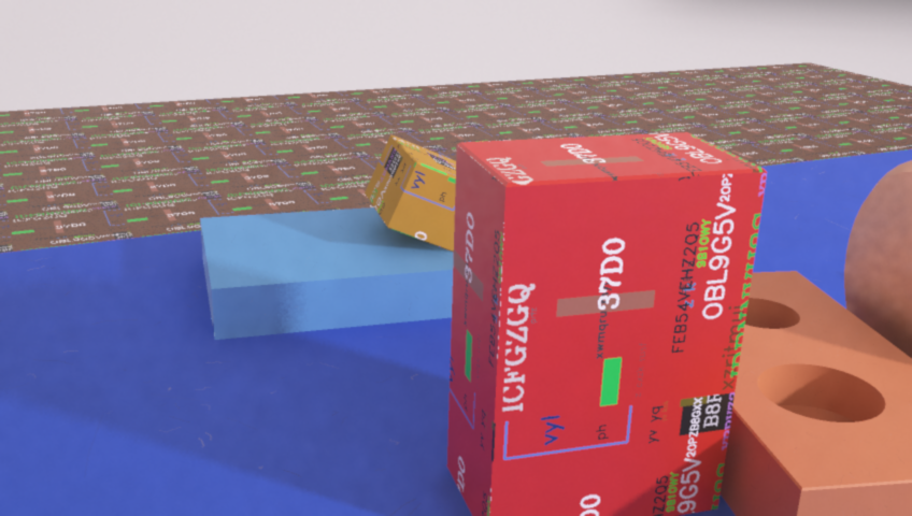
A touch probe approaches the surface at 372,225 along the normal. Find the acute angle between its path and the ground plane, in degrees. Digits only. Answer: 90
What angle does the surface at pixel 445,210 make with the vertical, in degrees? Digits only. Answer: 0
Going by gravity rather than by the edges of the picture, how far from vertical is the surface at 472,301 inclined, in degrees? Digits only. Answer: 0
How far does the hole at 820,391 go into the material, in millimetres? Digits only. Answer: 14
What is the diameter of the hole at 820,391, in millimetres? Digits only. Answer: 35
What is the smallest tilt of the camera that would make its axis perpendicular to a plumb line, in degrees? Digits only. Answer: 21
